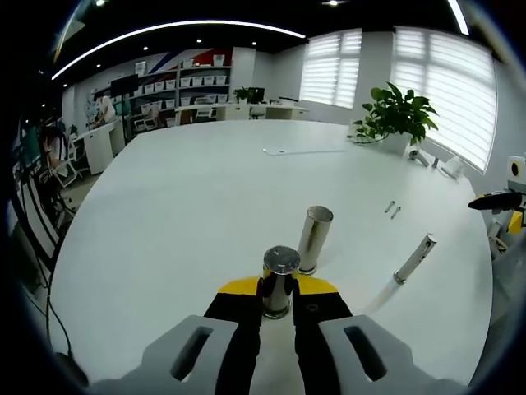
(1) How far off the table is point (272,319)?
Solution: 0 mm
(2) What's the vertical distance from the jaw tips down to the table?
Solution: 25 mm
